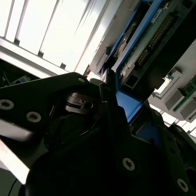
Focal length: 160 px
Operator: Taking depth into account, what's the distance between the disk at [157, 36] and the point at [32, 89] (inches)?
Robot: 3.5 inches
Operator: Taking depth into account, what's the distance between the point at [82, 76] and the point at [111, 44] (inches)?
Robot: 5.8 inches
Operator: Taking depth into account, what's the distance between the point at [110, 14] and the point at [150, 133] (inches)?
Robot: 7.5 inches
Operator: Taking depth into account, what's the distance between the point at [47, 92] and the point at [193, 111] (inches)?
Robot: 10.2 inches
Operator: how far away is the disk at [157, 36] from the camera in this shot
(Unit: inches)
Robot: 4.4 inches
